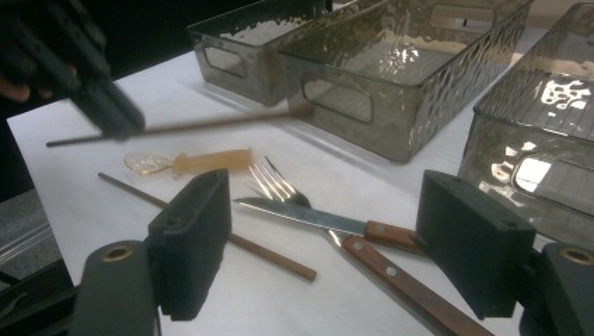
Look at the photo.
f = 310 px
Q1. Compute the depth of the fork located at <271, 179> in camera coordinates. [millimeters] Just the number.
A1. 276

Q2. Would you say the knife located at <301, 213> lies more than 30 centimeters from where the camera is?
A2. no

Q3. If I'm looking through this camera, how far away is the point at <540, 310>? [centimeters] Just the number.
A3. 6.3

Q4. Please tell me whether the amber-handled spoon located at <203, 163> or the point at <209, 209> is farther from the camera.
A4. amber-handled spoon located at <203, 163>

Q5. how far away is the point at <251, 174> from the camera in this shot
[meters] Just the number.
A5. 0.286

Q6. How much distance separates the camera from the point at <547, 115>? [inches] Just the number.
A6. 11.7

